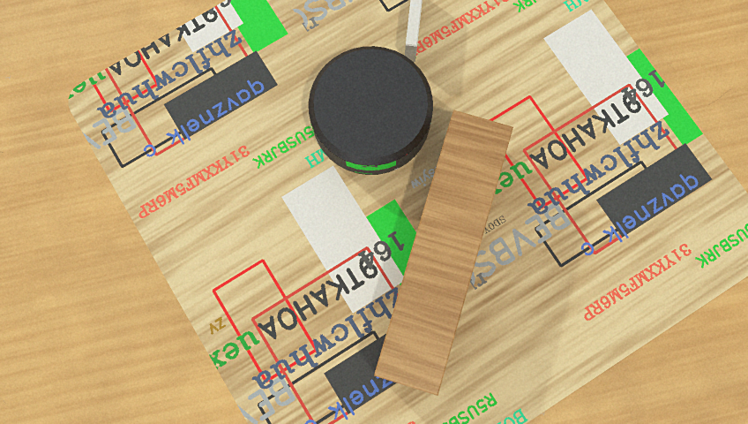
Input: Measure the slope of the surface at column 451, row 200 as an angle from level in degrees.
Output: 0 degrees.
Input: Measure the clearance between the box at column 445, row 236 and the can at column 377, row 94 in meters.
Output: 0.012 m.
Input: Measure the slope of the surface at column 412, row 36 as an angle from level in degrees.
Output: 0 degrees.
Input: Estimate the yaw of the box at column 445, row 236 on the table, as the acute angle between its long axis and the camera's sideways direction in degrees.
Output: 73 degrees.
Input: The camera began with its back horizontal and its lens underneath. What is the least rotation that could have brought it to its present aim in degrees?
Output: 11 degrees.
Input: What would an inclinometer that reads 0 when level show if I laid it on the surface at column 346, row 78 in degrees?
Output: 0 degrees.
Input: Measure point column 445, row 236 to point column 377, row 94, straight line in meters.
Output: 0.109 m.
